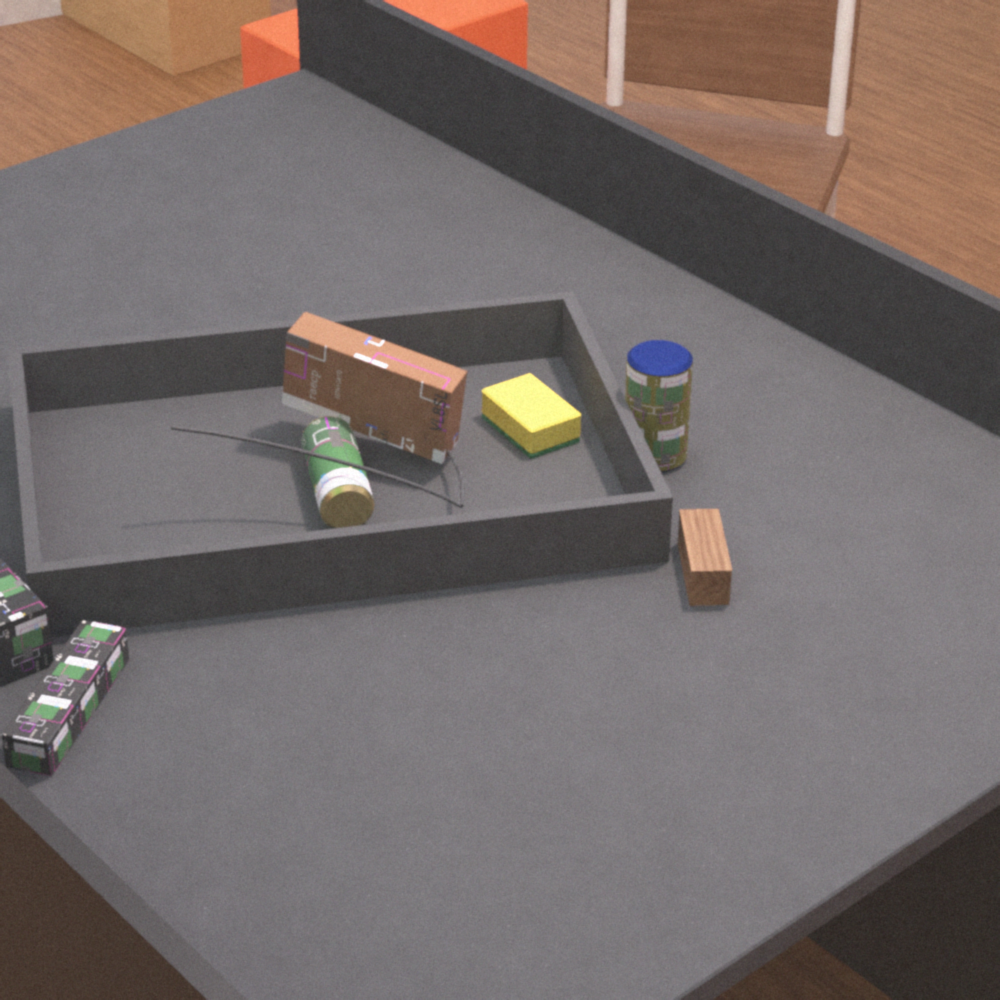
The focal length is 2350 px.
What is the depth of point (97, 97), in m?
5.109
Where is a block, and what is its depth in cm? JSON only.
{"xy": [704, 557], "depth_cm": 219.5}
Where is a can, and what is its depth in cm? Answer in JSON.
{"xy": [661, 398], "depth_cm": 232.8}
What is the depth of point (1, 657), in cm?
207.7
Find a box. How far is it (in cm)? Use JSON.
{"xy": [373, 386], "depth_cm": 233.6}
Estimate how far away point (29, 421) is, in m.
2.422
